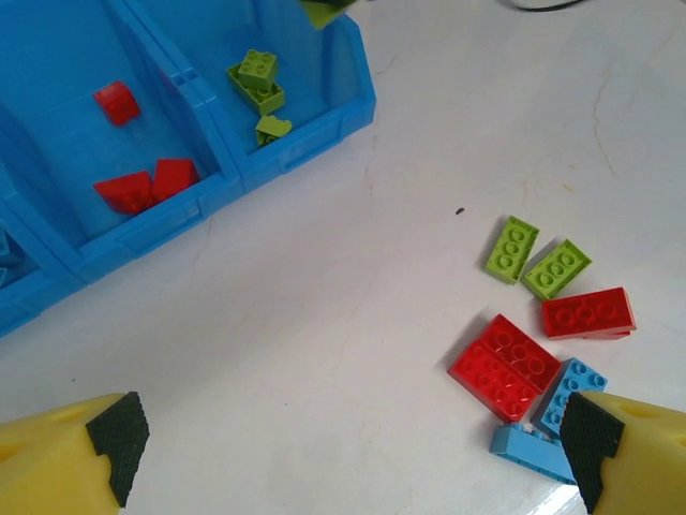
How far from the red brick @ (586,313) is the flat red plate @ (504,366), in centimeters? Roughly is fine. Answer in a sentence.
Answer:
A string stretched from the flat red plate @ (504,366) to the red brick @ (586,313) would measure 8 cm.
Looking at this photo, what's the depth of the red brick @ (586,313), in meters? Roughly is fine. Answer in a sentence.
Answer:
From the viewpoint of this photo, the red brick @ (586,313) is 0.35 m away.
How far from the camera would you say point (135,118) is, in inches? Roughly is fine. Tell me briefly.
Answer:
Point (135,118) lies at roughly 18 in from the camera.
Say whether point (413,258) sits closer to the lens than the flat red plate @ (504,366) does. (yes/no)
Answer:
No
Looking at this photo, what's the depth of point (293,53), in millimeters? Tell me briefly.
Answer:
From the lens, point (293,53) is about 466 mm away.
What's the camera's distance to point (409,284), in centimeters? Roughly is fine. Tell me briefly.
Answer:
Point (409,284) appears at a camera distance of 39 cm.
